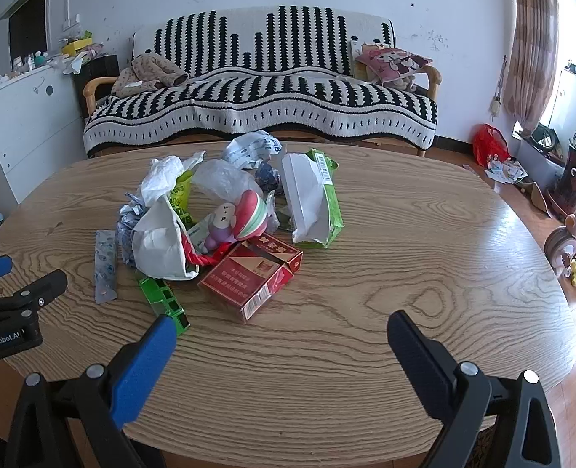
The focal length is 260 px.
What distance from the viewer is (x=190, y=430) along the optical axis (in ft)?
0.48

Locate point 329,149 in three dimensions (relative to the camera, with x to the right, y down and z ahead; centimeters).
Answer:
(8.5, -17.3, 50.3)

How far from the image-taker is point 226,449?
0.452ft

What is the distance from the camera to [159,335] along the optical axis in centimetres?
8.8

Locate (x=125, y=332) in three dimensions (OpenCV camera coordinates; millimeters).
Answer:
(-159, 96, 203)

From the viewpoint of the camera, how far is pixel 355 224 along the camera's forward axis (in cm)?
32.9

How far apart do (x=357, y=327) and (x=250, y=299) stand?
10.1 centimetres

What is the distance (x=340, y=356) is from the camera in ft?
0.66

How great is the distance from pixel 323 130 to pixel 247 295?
89.1 centimetres

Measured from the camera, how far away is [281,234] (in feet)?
1.02

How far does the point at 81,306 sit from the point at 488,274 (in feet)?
1.66

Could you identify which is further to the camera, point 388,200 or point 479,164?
point 479,164

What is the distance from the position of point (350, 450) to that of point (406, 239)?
254 mm

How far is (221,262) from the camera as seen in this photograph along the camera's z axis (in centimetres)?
24.6

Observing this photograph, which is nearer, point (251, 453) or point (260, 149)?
point (251, 453)

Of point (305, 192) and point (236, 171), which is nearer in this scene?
point (305, 192)

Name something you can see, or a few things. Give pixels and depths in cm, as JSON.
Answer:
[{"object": "small mushroom toy", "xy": [239, 217], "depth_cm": 24.8}, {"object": "red bag", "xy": [489, 144], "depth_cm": 152.2}, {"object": "green-and-white wrapper", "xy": [315, 198], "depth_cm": 28.5}, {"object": "red cigarette box", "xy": [252, 274], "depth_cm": 23.6}, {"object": "green plastic tray", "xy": [163, 297], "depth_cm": 20.3}]

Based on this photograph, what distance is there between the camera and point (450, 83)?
4.625 feet
